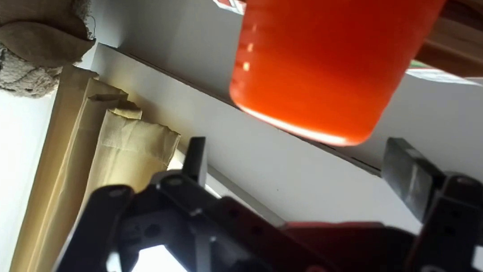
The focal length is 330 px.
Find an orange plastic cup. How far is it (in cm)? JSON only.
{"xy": [346, 5], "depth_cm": 11.1}
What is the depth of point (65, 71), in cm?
113.2
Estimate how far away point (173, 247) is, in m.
0.113
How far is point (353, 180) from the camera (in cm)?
48.8
